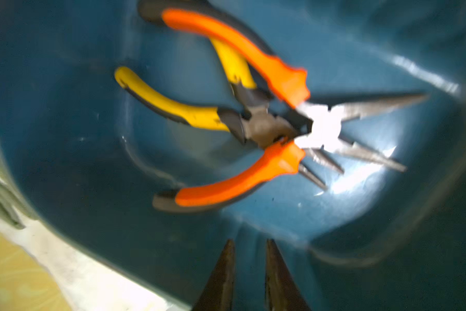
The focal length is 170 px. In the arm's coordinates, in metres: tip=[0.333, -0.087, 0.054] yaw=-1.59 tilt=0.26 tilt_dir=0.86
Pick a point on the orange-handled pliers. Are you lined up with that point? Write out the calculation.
Orange-handled pliers: at (191, 16)
Spot straight below the gripper: (259, 200)
Gap right in the image ≈ -0.030 m
Gap up in the image ≈ 0.109 m
Image right, in the arm's axes = (cos(yaw), sin(yaw)) = (cos(-1.59), sin(-1.59)) = (-0.019, -1.000)
Image up, in the arm's axes = (-sin(yaw), cos(yaw)) = (1.000, -0.019)
Move = gap right × image right + gap up × image up = -0.030 × (-0.019, -1.000) + 0.109 × (1.000, -0.019) = (0.110, 0.028) m
New position = tip + move = (0.333, -0.087) + (0.110, 0.028) = (0.443, -0.059) m
Distance to move = √(0.110² + 0.028²) = 0.114 m
Lined up (within 0.02 m)? 0.114 ≥ 0.02, so no
